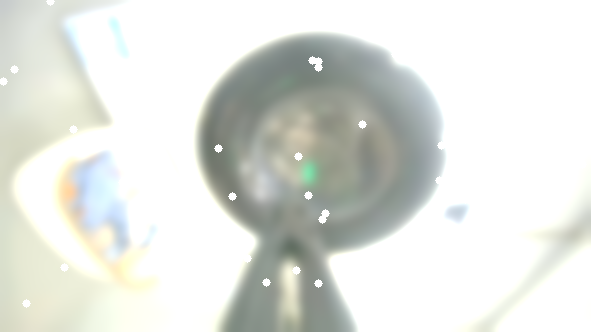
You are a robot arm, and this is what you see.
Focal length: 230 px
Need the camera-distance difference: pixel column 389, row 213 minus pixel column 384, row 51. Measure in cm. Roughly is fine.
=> 16
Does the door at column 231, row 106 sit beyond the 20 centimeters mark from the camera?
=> Yes.
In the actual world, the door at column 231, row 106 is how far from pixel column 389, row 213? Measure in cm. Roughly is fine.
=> 38
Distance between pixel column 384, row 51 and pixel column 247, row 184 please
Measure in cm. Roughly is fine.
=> 36
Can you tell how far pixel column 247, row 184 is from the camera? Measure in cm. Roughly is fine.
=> 50
